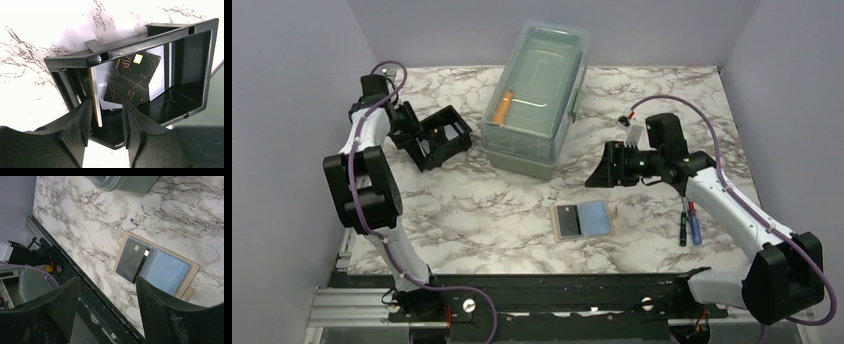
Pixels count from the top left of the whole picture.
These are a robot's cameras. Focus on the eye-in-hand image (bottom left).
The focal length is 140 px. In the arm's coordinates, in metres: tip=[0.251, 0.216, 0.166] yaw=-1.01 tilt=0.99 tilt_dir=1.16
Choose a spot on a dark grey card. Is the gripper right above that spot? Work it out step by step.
Dark grey card: at (130, 263)
Going straight down, the gripper lands at: (160, 264)
Offset right in the picture ≈ -0.063 m
Offset up in the picture ≈ -0.001 m
Picture right, in the arm's axes = (cos(yaw), sin(yaw)) = (cos(-1.01), sin(-1.01)) = (0.532, -0.847)
Picture up, in the arm's axes = (-sin(yaw), cos(yaw)) = (0.847, 0.532)
Move = offset right × picture right + offset up × picture up = -0.063 × (0.532, -0.847) + (-0.001) × (0.847, 0.532) = (-0.034, 0.053) m
Goal = tip + move = (0.251, 0.216) + (-0.034, 0.053) = (0.217, 0.269) m
Distance to move = √((-0.034)² + 0.053²) = 0.063 m
Lined up (within 0.02 m)? 0.063 ≥ 0.02, so no
